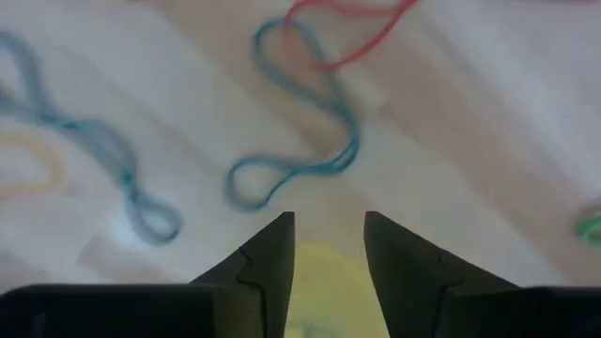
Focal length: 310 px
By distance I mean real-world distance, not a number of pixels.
**Question:** Give an estimate of the distance between point (516, 222) and point (198, 84).
**Answer:** 191mm.

**Question:** Depth comparison between point (337, 65) and point (116, 207): which is farther?
**Answer:** Point (116, 207).

**Question:** Looking at this photo, what's the depth of point (50, 244)?
**Answer:** 208mm.

**Question:** How much depth separates point (249, 271) from point (516, 222)?
**Answer:** 110mm.

**Question:** Is point (198, 84) farther from the camera than point (34, 190), or is it the other way around?
**Answer:** Point (34, 190).

**Question:** How much is the distance from point (116, 207) to point (249, 271)?
**Answer:** 165mm.

**Question:** I'm wondering how far point (337, 65) is from point (50, 244).
**Answer:** 225mm.

